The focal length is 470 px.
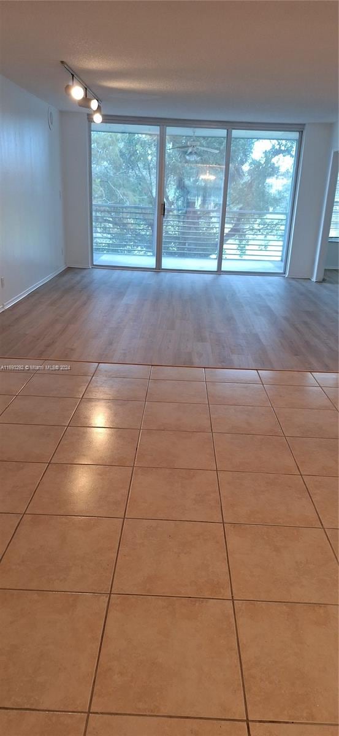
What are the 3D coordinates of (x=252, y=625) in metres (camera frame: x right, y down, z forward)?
(0.26, 0.81, 1.49)

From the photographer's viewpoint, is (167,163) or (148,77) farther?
(167,163)

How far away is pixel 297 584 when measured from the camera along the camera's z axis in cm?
166

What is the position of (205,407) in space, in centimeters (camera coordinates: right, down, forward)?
(23, 25, 300)

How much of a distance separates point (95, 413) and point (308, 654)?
177 cm

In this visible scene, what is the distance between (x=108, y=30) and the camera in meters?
3.14

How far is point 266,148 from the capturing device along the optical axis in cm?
734

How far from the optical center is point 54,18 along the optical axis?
9.81 feet

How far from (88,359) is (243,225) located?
16.3 feet

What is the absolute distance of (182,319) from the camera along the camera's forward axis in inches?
197

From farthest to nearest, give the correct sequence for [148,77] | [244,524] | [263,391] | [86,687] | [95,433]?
[148,77], [263,391], [95,433], [244,524], [86,687]

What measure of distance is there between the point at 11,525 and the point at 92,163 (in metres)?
6.72

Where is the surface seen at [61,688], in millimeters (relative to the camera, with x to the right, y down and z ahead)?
(-292, 867, 1282)

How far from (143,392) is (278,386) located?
3.19 ft

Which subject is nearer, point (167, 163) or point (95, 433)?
point (95, 433)

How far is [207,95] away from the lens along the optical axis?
17.1 ft

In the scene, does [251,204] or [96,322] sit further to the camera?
[251,204]

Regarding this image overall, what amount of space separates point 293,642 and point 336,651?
0.13m

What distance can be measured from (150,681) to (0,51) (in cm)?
441

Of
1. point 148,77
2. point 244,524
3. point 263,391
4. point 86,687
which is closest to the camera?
point 86,687

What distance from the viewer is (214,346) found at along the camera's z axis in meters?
4.22

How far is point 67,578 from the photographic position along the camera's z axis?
1642 millimetres

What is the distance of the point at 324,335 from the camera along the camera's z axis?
4684 mm
